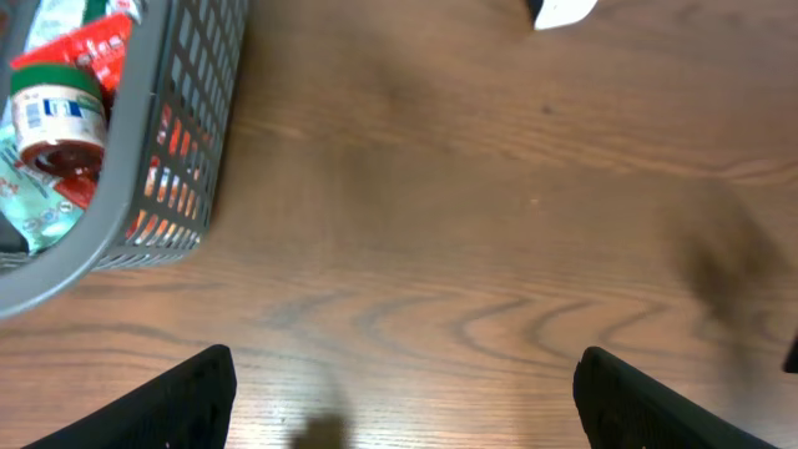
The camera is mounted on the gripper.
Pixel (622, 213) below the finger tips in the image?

No.

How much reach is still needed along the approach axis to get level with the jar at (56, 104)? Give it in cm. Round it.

Approximately 29cm.

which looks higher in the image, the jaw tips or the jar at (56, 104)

The jar at (56, 104).

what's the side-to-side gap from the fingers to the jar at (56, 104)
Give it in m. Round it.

0.30m to the left.

